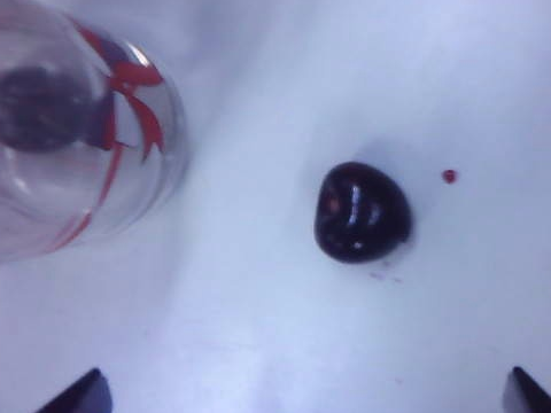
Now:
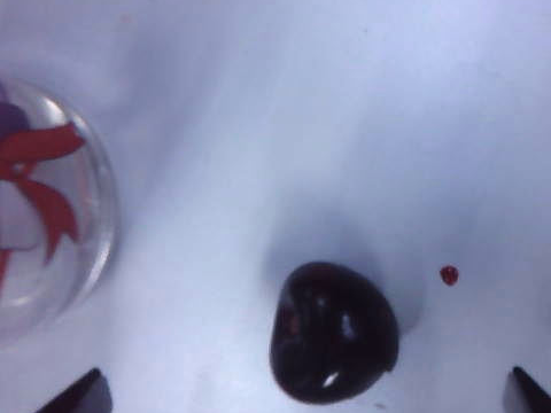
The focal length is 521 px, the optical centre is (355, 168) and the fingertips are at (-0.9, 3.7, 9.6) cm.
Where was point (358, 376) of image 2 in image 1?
[381, 242]
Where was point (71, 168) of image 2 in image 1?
[157, 96]
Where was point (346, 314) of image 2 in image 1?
[372, 200]
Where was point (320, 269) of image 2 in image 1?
[353, 166]
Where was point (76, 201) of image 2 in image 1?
[161, 120]
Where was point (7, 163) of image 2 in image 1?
[119, 81]
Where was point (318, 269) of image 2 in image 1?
[352, 166]
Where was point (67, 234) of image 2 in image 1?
[156, 144]
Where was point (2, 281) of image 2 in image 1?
[117, 167]
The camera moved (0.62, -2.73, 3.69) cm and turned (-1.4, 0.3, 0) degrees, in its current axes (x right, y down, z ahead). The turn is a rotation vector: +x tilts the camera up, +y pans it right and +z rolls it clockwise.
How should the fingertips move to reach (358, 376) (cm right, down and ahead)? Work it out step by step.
Same point in image 1: (381, 242)
Lens distortion: small
Corrected for the turn = (381, 242) rotated by (1.4, -0.3, 0) degrees = (378, 229)
Shift in y = 229 - 376 = -147 px
Pixels from centre = 229 - 168 = 61 px
Depth = (focal length * move down - pixels from centre * move ahead) / shift = (521 * (-2.73) - 61 * 3.69) / (-147) = (-1422.33 - 225.09) / (-147) = -1647.42 / (-147) = 11.2 cm
Right of the camera = (x - centre x) * depth / focal length = (358 - 355) * 11.2 / 521 = 0.1 cm
Down from the camera = (y - centre y) * depth / focal length = (376 - 168) * 11.2 / 521 = 4.5 cm
From the fingertips = (right, down, depth) - fingertips = (0.1, 4.5, 11.2) - (-0.9, 3.7, 9.6) = (1.0, 0.8, 1.6) cm
Would the fingertips close on that exact spot? maybe
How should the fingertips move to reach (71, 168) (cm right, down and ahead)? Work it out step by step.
Same point in image 1: (157, 96)
Lens distortion: small
Corrected for the turn = (157, 96) rotated by (1.4, -0.3, 0) degrees = (153, 83)
Shift in y = 83 - 168 = -85 px
Pixels from centre = 83 - 168 = -85 px
Depth = (focal length * move down - pixels from centre * move ahead) / shift = (521 * (-2.73) - (-85) * 3.69) / (-85) = (-1422.33 - (-313.65)) / (-85) = -1108.68 / (-85) = 13.0 cm
Right of the camera = (x - centre x) * depth / focal length = (71 - 355) * 13.0 / 521 = -7.1 cm
Down from the camera = (y - centre y) * depth / focal length = (168 - 168) * 13.0 / 521 = 0.0 cm
From the fingertips = (right, down, depth) - fingertips = (-7.1, 0.0, 13.0) - (-0.9, 3.7, 9.6) = (-6.2, -3.7, 3.4) cm
Would the fingertips close on that exact spot? no
